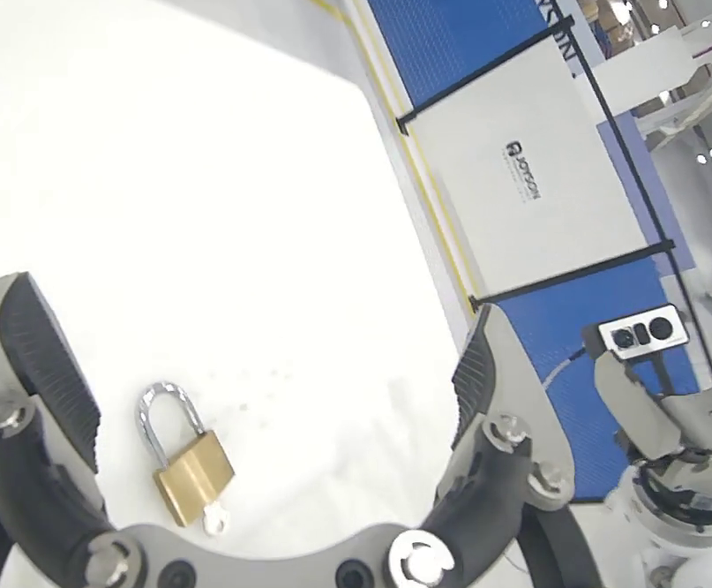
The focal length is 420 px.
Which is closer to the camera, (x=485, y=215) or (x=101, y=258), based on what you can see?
(x=101, y=258)

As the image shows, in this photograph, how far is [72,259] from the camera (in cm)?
20.6

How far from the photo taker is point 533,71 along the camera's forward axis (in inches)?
97.90

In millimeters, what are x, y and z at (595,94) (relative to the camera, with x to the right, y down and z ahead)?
(1277, -1069, 2434)

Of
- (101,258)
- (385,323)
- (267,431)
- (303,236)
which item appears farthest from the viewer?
(385,323)

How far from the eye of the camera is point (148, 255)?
249 millimetres

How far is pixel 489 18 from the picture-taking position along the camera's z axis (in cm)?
248.5

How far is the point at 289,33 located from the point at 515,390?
2510 millimetres

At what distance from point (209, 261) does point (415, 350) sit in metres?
0.336

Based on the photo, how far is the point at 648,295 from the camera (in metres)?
2.603

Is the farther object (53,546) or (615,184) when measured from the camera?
(615,184)

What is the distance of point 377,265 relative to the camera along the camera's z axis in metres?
0.532

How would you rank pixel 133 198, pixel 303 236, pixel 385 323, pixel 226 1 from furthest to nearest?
pixel 226 1 > pixel 385 323 > pixel 303 236 > pixel 133 198

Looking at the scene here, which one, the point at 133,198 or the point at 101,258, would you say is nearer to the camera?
the point at 101,258

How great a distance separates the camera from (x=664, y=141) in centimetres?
628.8

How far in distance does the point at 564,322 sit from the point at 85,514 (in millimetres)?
3039

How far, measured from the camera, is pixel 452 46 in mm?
2590

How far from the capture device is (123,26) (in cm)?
28.1

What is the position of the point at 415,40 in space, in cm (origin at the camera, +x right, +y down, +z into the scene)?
(37.0, -156.0, 264.8)

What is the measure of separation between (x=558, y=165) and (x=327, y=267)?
253.4 centimetres

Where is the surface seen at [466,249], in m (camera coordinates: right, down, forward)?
(0.704, -0.290, 2.899)

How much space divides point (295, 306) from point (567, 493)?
293mm

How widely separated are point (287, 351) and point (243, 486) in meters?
0.109
